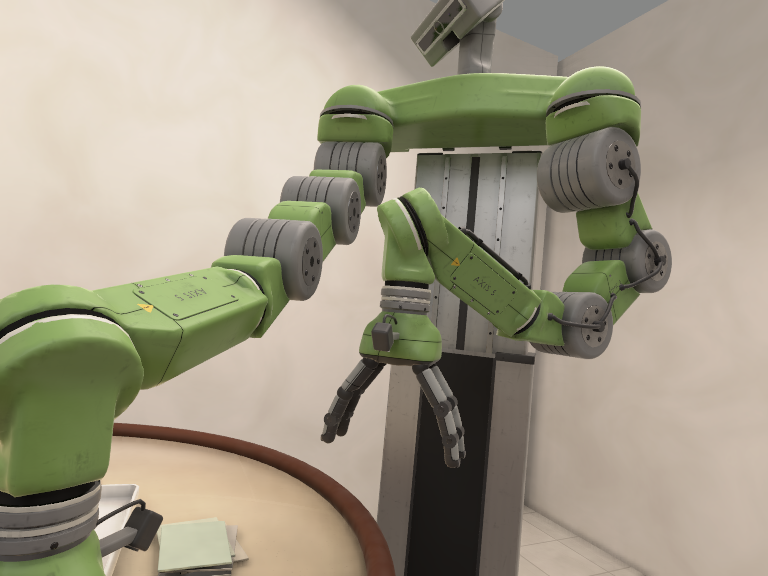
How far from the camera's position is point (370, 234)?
2.324m

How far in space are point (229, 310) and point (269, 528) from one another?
0.430m

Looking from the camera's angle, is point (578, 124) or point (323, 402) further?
point (323, 402)

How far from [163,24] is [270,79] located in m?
0.454

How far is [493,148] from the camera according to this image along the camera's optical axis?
2657 mm

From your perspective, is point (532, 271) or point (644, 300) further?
point (644, 300)

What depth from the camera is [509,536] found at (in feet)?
2.832

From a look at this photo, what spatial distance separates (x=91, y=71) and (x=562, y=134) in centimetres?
185.8

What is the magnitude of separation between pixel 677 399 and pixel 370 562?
1977 mm

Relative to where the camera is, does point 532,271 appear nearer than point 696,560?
Yes

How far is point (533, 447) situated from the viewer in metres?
2.788

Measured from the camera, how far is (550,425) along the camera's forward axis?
2691mm

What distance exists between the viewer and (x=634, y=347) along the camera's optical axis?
2.279m

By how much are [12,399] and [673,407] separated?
7.854 ft

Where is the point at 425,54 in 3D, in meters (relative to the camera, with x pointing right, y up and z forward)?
(0.079, 0.444, 0.902)

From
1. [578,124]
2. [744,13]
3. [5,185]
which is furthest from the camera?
[744,13]

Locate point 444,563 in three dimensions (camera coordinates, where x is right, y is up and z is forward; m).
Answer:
(0.114, -0.521, 0.896)

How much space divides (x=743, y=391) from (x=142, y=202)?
247.6 centimetres

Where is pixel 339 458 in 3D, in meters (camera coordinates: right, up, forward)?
(-0.211, -0.809, 2.249)

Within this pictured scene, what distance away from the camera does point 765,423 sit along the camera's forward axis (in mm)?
1771

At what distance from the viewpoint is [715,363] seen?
194.8 centimetres

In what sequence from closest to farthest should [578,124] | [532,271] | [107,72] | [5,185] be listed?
[578,124], [532,271], [5,185], [107,72]

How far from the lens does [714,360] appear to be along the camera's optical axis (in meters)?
1.953
